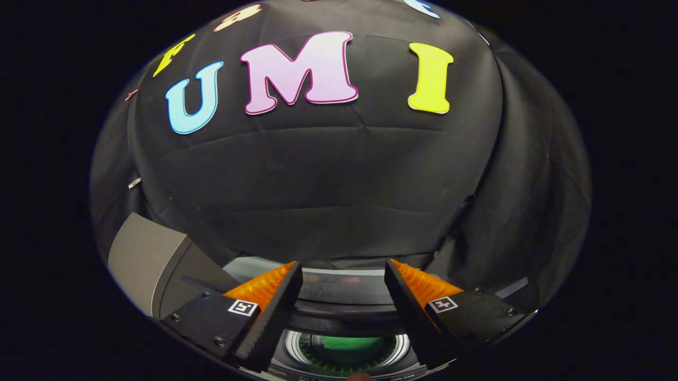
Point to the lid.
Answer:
[153, 259]

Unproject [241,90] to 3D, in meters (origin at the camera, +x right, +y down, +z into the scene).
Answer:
(-0.339, -0.409, 0.394)

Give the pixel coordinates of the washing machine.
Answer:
[344, 301]

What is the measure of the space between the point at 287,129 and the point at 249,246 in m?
0.793

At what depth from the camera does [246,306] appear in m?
0.064

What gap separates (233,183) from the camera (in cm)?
61.5

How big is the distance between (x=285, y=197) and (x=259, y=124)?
34.0 cm

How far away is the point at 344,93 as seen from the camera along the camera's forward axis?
1.431 feet

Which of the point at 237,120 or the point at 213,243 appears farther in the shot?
the point at 213,243

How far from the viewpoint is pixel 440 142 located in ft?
1.752

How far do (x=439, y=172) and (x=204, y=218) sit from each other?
1.190 meters

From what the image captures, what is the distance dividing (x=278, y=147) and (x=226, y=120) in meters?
0.244

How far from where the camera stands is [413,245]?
89.5cm

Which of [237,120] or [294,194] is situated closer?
[237,120]

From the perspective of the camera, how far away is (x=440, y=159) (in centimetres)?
57.4

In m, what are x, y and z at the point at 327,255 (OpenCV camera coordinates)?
(-0.087, 0.370, 0.917)

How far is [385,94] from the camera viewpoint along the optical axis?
43.8 cm

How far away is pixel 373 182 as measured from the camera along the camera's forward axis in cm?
63.3

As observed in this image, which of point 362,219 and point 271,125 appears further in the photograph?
point 362,219
